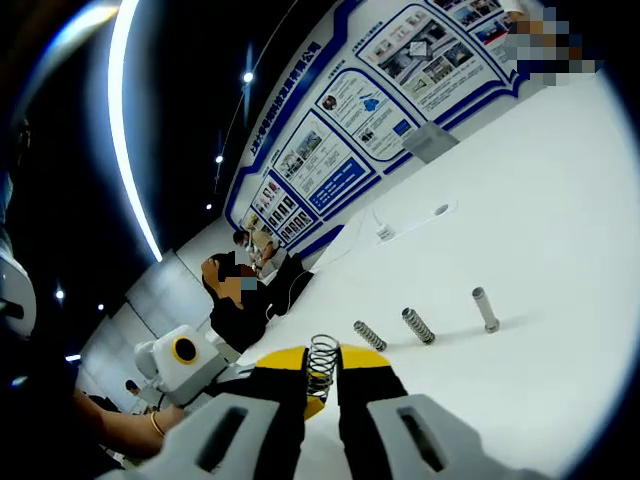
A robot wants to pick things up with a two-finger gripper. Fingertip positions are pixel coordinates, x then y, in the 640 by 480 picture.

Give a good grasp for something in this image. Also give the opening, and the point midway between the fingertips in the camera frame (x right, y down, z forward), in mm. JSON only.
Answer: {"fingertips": [[353, 348], [389, 323]], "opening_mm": 61, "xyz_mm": [62, 119, 257]}

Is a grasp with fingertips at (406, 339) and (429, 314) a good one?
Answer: Yes

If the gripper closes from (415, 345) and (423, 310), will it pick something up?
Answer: Yes

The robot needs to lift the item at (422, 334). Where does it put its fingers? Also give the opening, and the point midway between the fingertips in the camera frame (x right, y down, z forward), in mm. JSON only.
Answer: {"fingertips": [[407, 334], [430, 320]], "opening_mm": 30, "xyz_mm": [106, 89, 205]}

